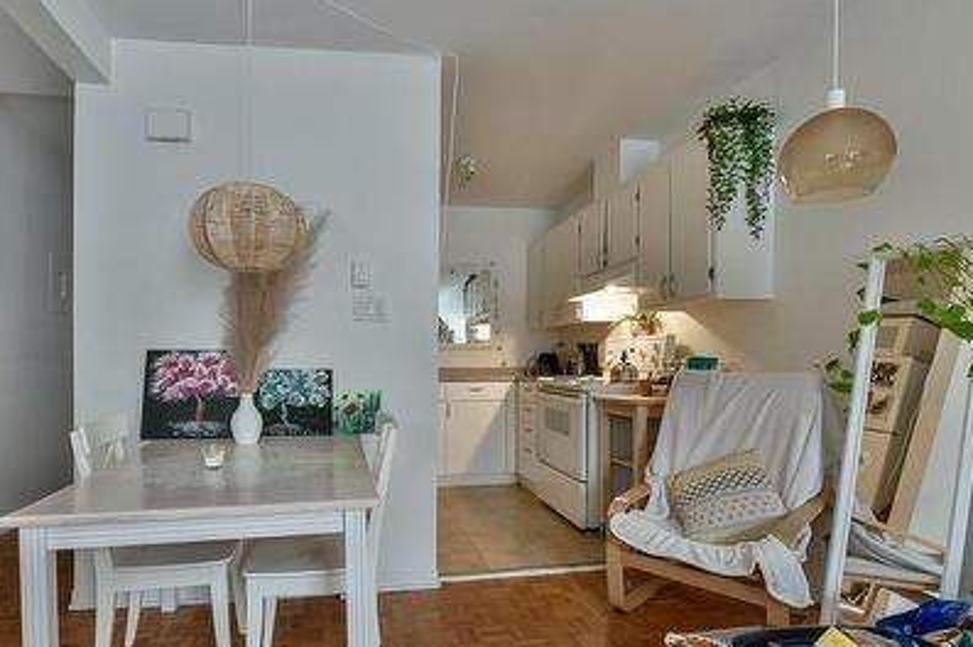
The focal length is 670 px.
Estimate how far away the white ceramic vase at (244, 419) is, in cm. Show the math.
Edge pixels: (246, 392), (246, 446)
Real size ~ 20.3 cm
Size in the image = 446 - 392 = 54 px
Distance = focal length * real size / size in the image = 670 * 20.3 / 54 = 251.9 cm
